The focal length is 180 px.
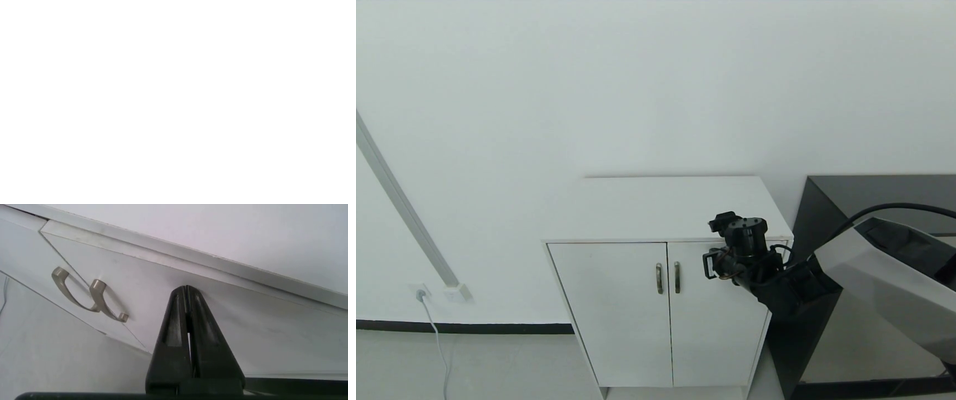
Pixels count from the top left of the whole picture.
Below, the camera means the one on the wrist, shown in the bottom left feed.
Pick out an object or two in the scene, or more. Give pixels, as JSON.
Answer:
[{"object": "handles", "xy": [98, 288]}, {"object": "door panel", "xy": [261, 329]}]

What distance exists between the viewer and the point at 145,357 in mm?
991
